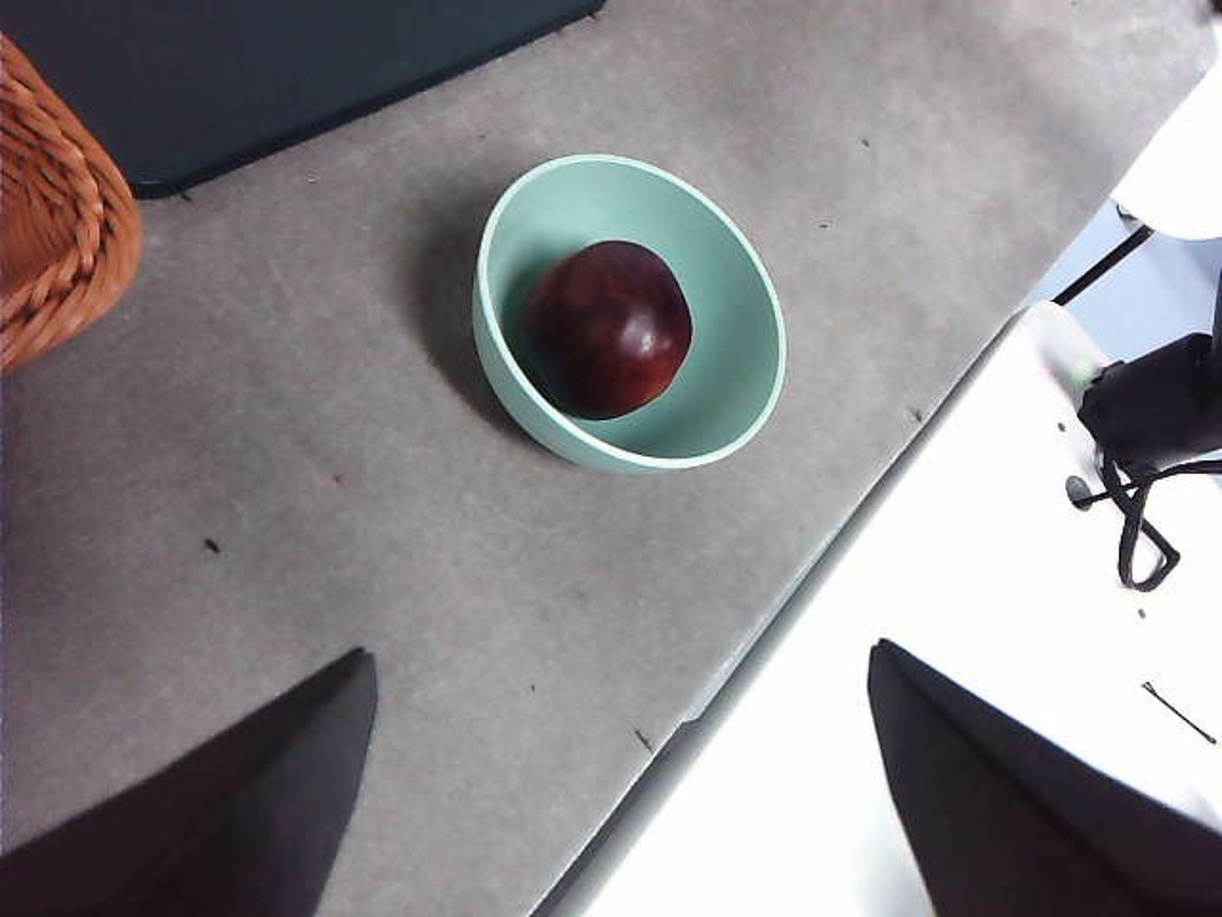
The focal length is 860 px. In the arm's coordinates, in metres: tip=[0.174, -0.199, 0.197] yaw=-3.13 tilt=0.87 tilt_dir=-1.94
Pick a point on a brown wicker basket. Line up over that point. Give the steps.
Brown wicker basket: pixel (69, 214)
Going straight down, the gripper lands at: (400, 773)
Error right in the image ≈ -0.110 m
Error up in the image ≈ 0.125 m
Image right, in the arm's axes = (cos(yaw), sin(yaw)) = (cos(-3.13), sin(-3.13)) = (-1.000, -0.012)
Image up, in the arm's axes = (-sin(yaw), cos(yaw)) = (0.012, -1.000)
Move = error right × image right + error up × image up = -0.110 × (-1.000, -0.012) + 0.125 × (0.012, -1.000) = (0.112, -0.124) m
Target = tip + move = (0.174, -0.199) + (0.112, -0.124) = (0.286, -0.323) m
Distance to move = √(0.112² + (-0.124)²) = 0.167 m
Already lined up (within 0.02 m)? 0.167 ≥ 0.02, so no
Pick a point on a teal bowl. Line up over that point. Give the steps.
Teal bowl: pixel (575, 201)
Going straight down, the gripper lands at: (400, 773)
Error right in the image ≈ 0.036 m
Error up in the image ≈ 0.203 m
Image right, in the arm's axes = (cos(yaw), sin(yaw)) = (cos(-3.13), sin(-3.13)) = (-1.000, -0.012)
Image up, in the arm's axes = (-sin(yaw), cos(yaw)) = (0.012, -1.000)
Move = error right × image right + error up × image up = 0.036 × (-1.000, -0.012) + 0.203 × (0.012, -1.000) = (-0.034, -0.203) m
Target = tip + move = (0.174, -0.199) + (-0.034, -0.203) = (0.140, -0.402) m
Distance to move = √((-0.034)² + (-0.203)²) = 0.206 m
Already lined up (within 0.02 m)? 0.206 ≥ 0.02, so no
